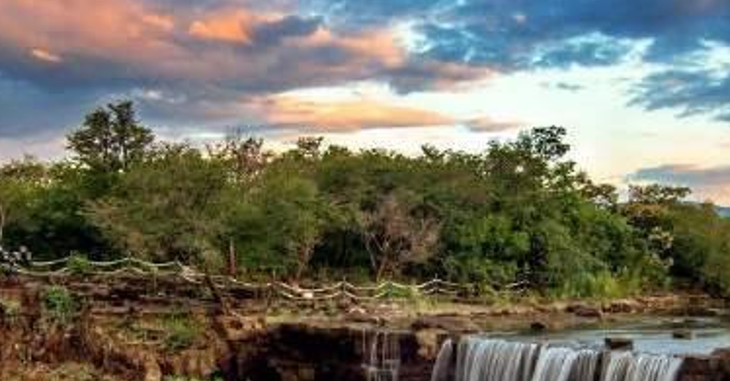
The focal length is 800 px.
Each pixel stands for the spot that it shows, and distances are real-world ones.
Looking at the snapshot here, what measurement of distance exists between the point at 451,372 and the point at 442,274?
987 cm

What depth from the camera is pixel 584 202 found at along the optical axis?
3140 centimetres

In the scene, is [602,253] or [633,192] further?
[633,192]

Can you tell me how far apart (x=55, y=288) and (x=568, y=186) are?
1982 centimetres

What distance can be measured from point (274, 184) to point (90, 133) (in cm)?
939

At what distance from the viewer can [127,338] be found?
19.2 m

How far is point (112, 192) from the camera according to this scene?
28626 millimetres

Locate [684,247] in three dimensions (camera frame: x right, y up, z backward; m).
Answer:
(13.37, -2.37, -32.42)

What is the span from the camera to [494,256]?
2684 cm

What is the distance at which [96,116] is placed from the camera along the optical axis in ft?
102

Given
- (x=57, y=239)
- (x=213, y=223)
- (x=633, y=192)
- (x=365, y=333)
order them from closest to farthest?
(x=365, y=333)
(x=213, y=223)
(x=57, y=239)
(x=633, y=192)

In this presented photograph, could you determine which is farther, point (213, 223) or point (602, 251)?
point (602, 251)

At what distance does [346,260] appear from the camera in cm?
2724

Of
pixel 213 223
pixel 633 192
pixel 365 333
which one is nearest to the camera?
pixel 365 333

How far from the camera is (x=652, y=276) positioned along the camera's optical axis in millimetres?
30561

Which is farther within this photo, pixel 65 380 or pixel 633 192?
pixel 633 192

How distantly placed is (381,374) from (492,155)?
15522 mm

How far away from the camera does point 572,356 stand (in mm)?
14394

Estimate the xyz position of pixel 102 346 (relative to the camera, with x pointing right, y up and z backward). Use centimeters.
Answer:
(-617, -374, -1943)

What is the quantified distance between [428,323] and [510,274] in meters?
7.77

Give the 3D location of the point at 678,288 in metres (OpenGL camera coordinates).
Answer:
(12.69, -3.95, -31.28)

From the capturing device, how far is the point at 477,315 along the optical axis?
907 inches

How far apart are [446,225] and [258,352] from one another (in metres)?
10.1
